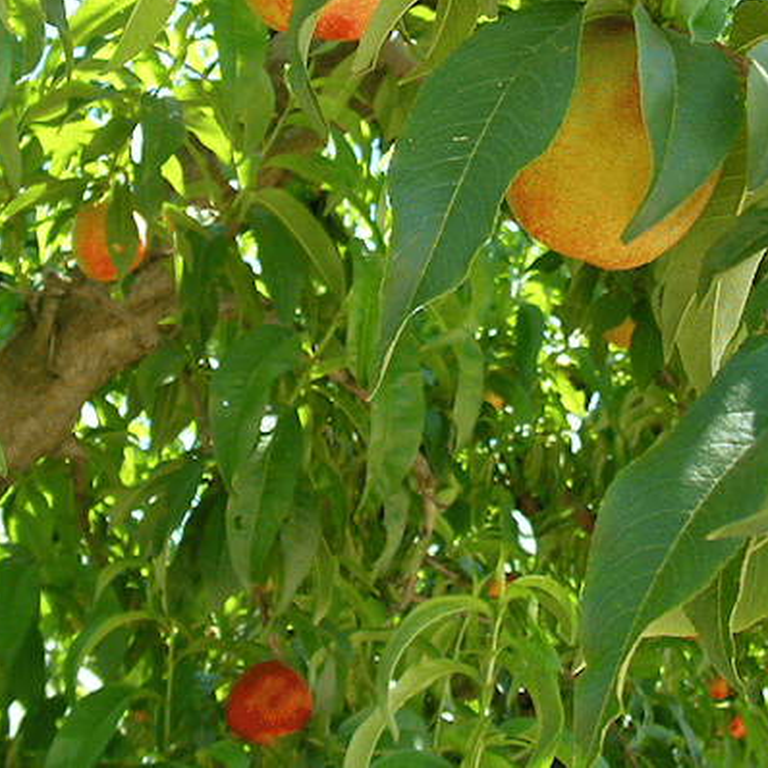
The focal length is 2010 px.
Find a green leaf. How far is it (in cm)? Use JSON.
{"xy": [473, 151], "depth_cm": 48.9}
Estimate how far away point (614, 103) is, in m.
0.539
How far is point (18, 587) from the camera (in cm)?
93.9
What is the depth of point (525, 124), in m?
0.493
